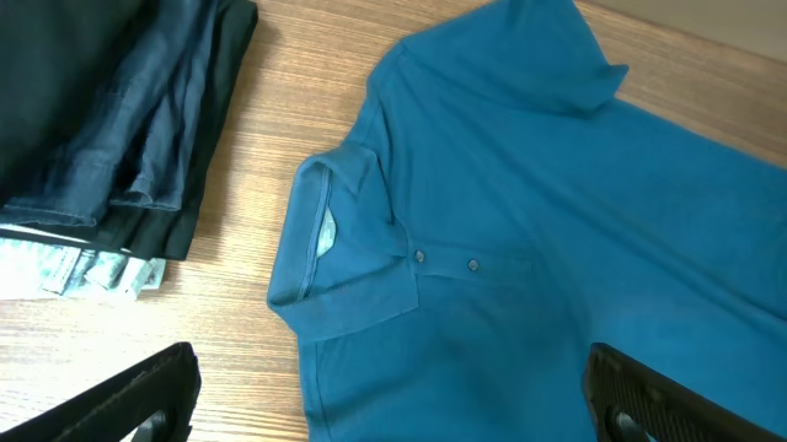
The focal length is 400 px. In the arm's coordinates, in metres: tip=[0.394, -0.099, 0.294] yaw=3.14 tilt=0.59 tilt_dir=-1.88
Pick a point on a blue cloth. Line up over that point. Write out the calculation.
Blue cloth: at (105, 166)
Going straight down, the gripper lands at: (331, 287)
Gap right in the picture ≈ -0.165 m
Gap up in the picture ≈ 0.090 m
Picture right, in the arm's axes = (cos(yaw), sin(yaw)) = (cos(3.14), sin(3.14)) = (-1.000, 0.002)
Picture up, in the arm's axes = (-sin(yaw), cos(yaw)) = (-0.002, -1.000)
Move = gap right · picture right + gap up · picture up = -0.165 · (-1.000, 0.002) + 0.090 · (-0.002, -1.000) = (0.165, -0.090) m
New position = tip + move = (0.394, -0.099) + (0.165, -0.090) = (0.559, -0.189) m
Length of the move = √(0.165² + (-0.090)²) = 0.188 m
Lined up to begin with (within 0.02 m)? 0.188 ≥ 0.02, so no
